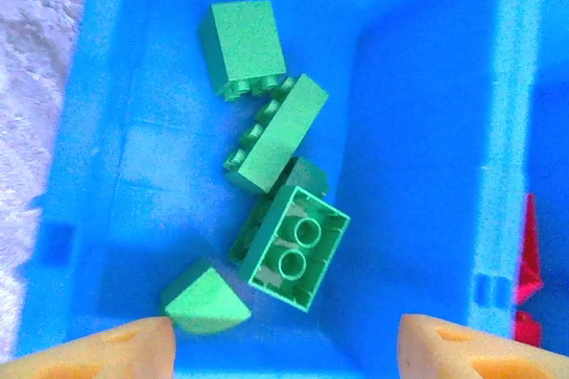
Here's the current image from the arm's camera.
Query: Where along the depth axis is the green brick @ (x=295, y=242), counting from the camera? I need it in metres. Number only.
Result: 0.186
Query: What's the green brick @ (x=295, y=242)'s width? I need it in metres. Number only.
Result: 0.037
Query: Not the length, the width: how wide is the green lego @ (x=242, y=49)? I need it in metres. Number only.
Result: 0.041
